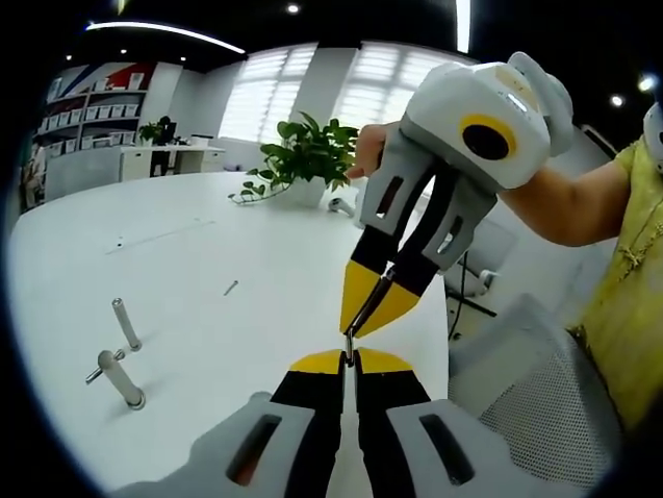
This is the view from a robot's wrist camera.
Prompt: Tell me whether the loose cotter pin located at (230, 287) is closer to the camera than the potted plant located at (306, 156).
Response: Yes.

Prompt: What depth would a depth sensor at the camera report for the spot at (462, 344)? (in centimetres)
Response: 28.3 centimeters.

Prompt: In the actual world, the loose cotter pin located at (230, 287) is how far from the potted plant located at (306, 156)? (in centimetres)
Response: 55.1 centimeters.

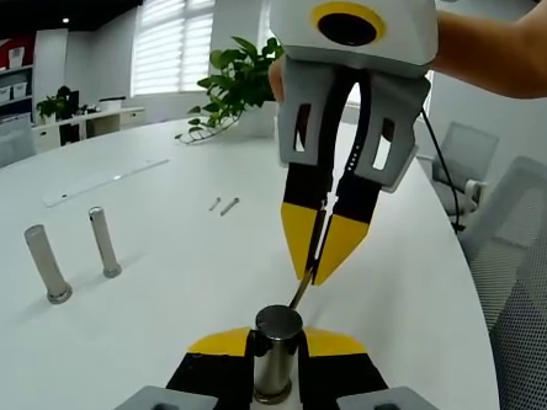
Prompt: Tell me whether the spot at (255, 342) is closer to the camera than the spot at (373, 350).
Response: Yes.

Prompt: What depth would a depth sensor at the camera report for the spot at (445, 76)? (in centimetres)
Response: 169.2 centimeters.

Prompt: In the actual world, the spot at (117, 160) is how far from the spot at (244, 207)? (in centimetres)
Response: 39.7 centimeters.

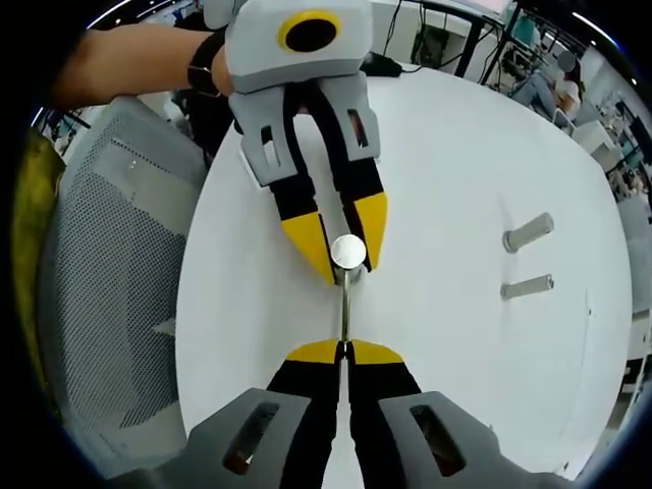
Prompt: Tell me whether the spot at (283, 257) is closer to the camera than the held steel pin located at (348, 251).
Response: No.

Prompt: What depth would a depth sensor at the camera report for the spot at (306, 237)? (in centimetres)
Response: 12.0 centimeters.

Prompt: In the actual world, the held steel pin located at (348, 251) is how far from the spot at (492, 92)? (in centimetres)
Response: 51.6 centimeters.

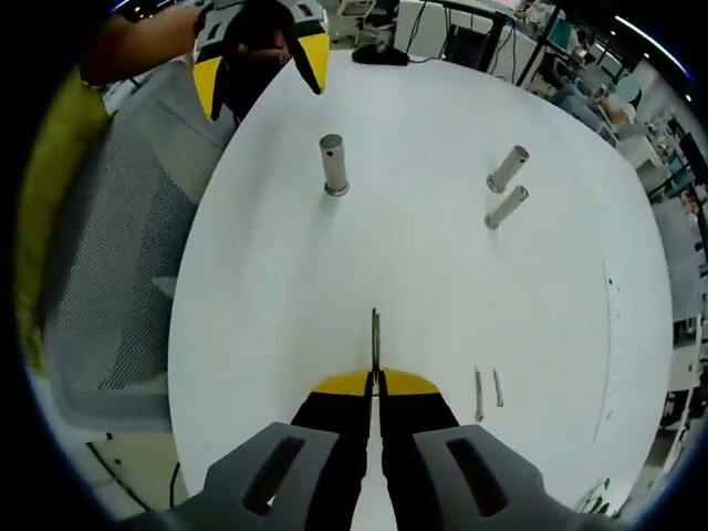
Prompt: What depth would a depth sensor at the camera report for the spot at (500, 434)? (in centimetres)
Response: 16.1 centimeters.

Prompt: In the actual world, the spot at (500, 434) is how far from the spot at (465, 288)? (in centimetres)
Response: 15.9 centimeters.

